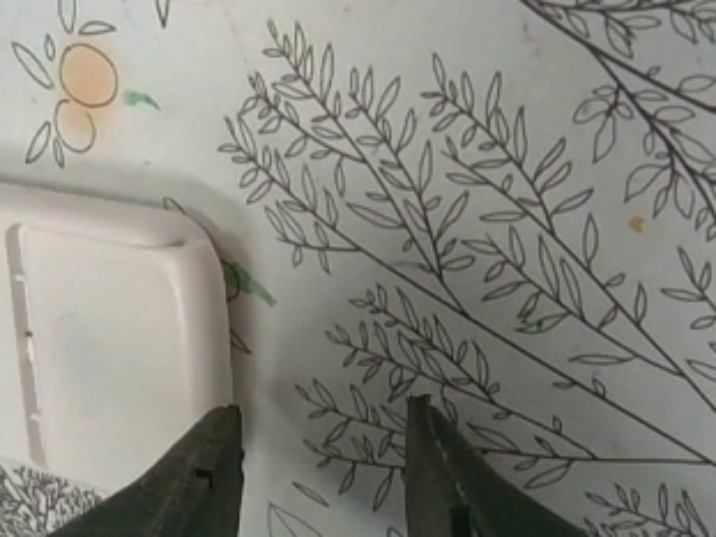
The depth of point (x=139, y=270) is 6 in.
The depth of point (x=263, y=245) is 6 in.
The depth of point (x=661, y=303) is 5 in.
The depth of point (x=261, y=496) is 7 in.
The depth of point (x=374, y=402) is 6 in.
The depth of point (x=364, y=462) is 6 in.
